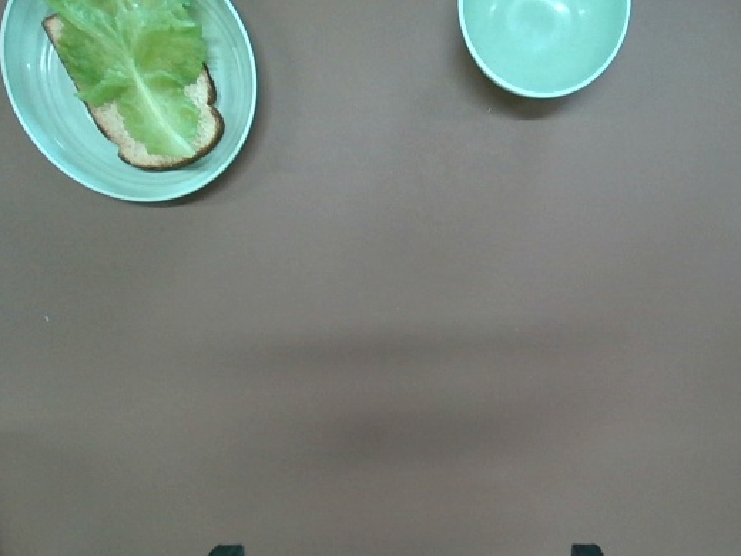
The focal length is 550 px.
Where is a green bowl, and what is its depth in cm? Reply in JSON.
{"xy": [540, 49], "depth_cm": 46.5}
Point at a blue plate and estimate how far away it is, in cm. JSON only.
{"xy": [56, 120], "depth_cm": 45.9}
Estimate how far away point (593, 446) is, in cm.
56.1
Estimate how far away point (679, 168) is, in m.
0.506
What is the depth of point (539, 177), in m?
0.501
